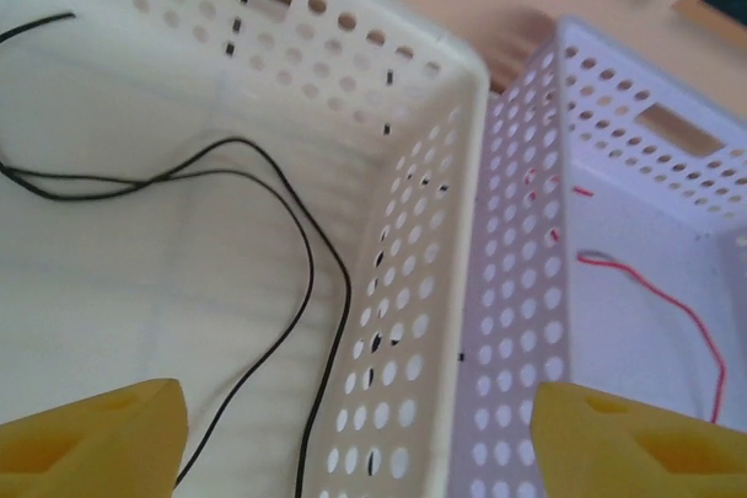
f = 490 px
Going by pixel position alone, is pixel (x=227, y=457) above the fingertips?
No
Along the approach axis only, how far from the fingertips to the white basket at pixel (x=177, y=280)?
103 millimetres
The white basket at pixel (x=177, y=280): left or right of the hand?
Left
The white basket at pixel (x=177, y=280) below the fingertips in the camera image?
No
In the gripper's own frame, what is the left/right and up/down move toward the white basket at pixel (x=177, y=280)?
75 millimetres left and 38 millimetres down
